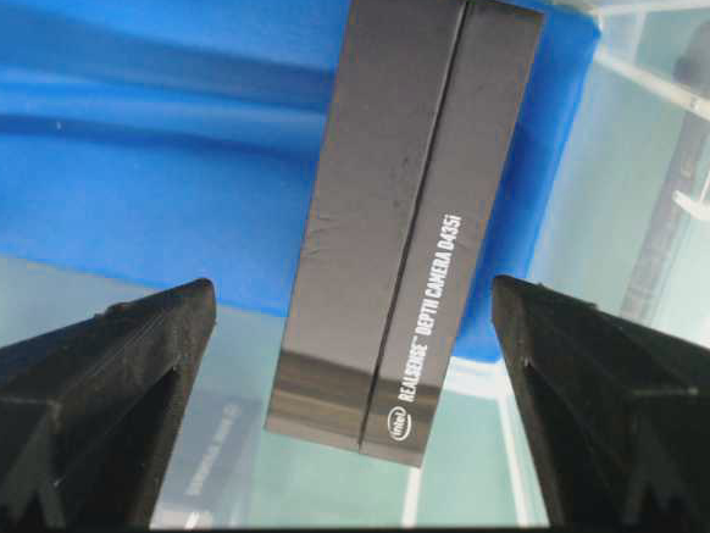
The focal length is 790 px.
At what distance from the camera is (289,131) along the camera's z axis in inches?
12.57

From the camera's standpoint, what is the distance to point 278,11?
30.5 cm

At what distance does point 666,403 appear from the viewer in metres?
0.090

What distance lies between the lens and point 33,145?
0.335 metres

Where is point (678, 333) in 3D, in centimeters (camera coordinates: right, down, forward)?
(7.6, 1.6, 18.5)

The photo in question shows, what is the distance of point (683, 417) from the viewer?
8.6 centimetres

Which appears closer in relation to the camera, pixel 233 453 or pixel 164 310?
pixel 164 310

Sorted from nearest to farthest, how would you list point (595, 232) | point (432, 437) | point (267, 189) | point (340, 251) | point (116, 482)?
point (116, 482) → point (340, 251) → point (595, 232) → point (267, 189) → point (432, 437)

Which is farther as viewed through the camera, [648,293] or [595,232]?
[595,232]

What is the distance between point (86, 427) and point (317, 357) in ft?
0.471

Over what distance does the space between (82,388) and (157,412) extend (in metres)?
0.032

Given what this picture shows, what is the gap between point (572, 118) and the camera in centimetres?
30.1

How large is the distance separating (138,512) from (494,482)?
11.27 inches

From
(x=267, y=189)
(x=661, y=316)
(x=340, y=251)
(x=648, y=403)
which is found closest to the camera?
(x=648, y=403)

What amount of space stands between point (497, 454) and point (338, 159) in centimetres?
20.4

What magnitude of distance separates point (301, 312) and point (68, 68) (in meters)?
0.160

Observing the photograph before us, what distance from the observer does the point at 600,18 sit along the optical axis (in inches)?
11.48

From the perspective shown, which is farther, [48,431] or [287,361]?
[287,361]

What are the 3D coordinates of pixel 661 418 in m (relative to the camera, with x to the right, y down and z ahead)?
(0.035, 0.017, 0.089)

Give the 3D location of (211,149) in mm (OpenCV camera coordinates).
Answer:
(-59, -48, 325)

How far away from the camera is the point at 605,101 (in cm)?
27.7

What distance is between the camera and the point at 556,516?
0.124 meters

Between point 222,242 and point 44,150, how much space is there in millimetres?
84
